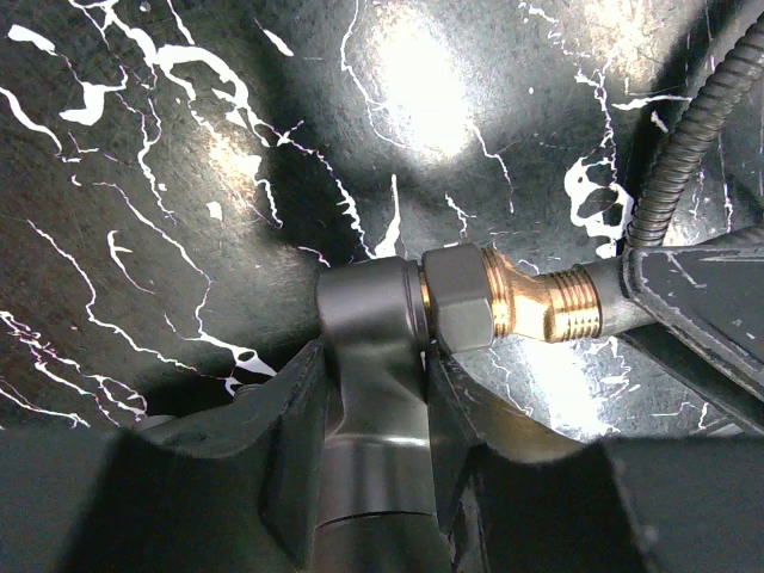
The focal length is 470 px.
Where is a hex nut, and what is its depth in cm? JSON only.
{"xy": [455, 271], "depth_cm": 12.4}
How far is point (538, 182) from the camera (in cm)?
17.9
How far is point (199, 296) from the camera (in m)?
0.181
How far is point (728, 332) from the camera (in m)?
0.109
